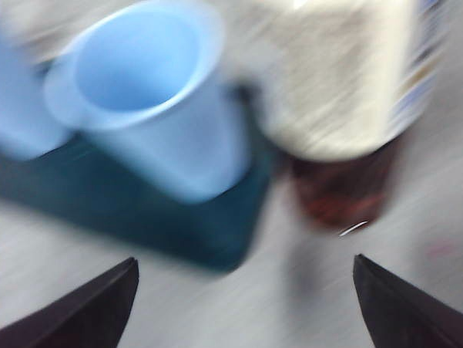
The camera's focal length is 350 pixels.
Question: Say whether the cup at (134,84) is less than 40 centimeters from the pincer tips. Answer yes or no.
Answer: Yes.

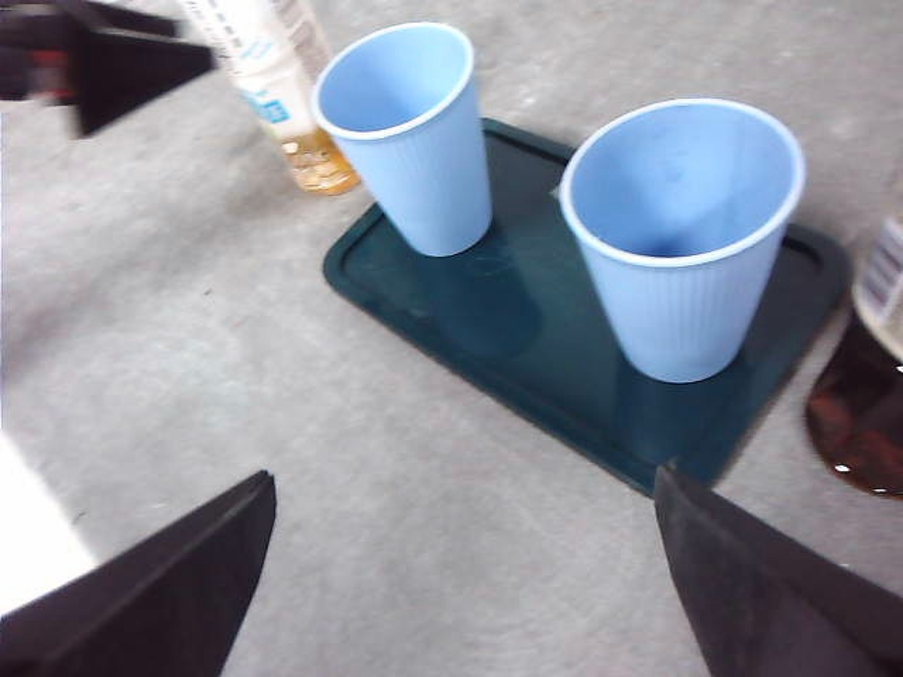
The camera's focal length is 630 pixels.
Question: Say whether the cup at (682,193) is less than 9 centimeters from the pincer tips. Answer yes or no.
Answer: No.

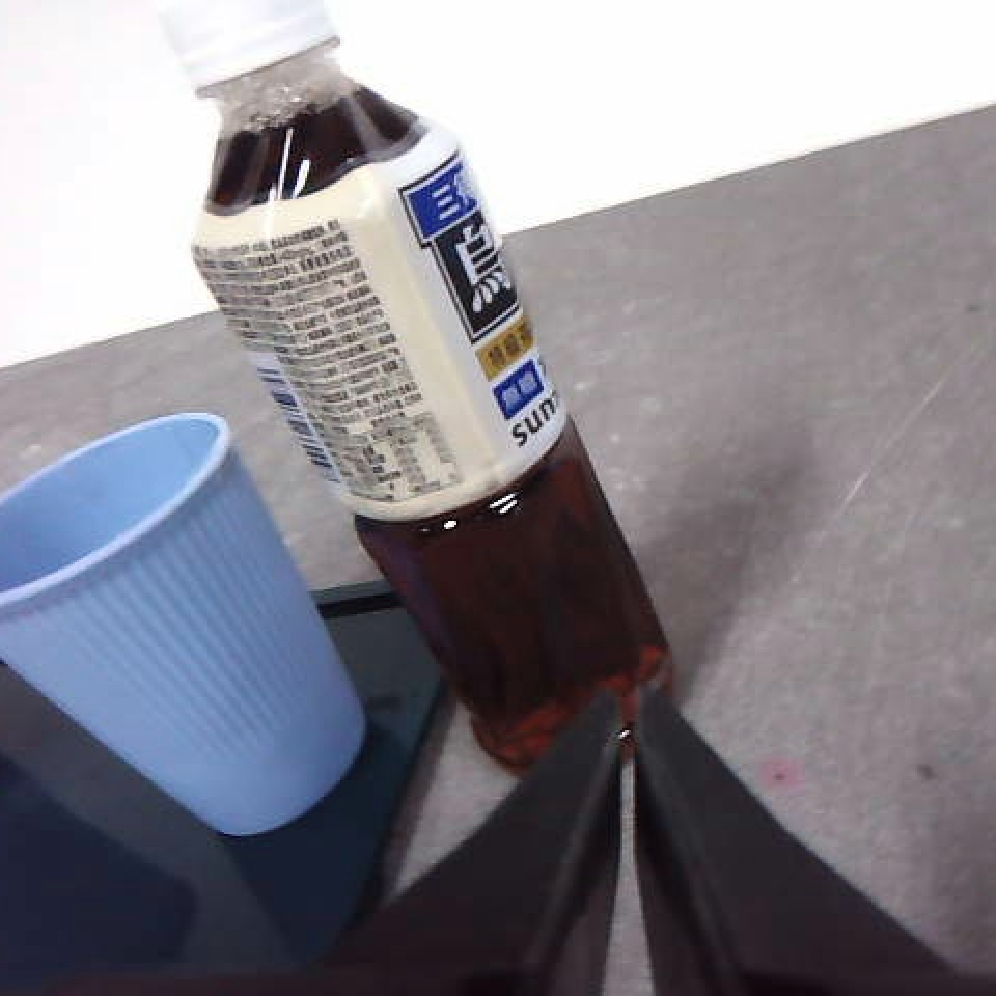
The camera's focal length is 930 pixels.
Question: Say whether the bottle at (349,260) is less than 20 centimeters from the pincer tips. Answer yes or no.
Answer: Yes.

